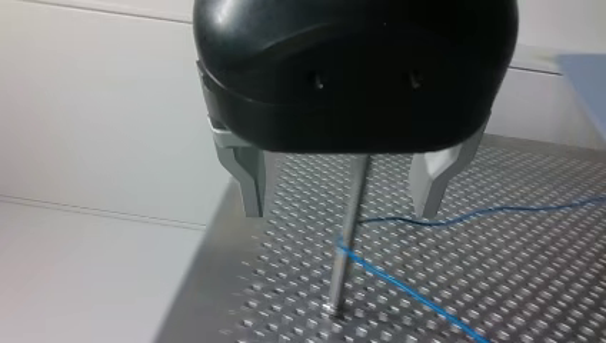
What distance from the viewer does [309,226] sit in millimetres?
466

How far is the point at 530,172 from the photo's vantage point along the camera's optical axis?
65.6 centimetres

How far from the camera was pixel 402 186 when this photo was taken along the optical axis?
56.8cm

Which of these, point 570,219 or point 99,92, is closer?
point 570,219

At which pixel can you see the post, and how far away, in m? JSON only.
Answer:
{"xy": [348, 236], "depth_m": 0.323}

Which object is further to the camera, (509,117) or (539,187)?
(509,117)

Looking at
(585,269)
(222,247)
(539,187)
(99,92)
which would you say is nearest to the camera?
(222,247)

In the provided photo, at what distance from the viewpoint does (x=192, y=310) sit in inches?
13.66

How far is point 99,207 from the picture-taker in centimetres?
150.3

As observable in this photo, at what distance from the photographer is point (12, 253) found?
1314 millimetres

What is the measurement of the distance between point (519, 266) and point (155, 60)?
43.21 inches

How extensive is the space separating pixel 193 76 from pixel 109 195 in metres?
0.543

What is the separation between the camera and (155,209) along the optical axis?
149.2 cm

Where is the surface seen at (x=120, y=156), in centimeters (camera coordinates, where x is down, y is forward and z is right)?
(-9.2, 139.8, -60.0)

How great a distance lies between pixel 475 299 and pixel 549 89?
3.213 ft

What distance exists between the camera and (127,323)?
1.147m

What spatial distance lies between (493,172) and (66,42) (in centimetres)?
117.4

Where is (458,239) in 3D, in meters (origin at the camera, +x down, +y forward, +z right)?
(0.060, 0.479, 0.165)
